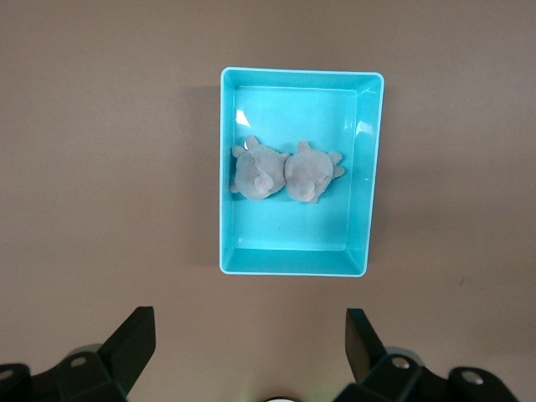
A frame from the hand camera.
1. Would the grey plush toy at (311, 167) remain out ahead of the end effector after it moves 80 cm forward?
No
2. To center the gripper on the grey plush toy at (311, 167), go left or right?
Right
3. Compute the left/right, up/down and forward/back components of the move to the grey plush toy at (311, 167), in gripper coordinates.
7.7 cm right, 9.0 cm up and 37.6 cm forward
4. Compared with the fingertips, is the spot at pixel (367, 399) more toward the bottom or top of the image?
Bottom
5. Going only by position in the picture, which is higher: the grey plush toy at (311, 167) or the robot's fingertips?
The grey plush toy at (311, 167)
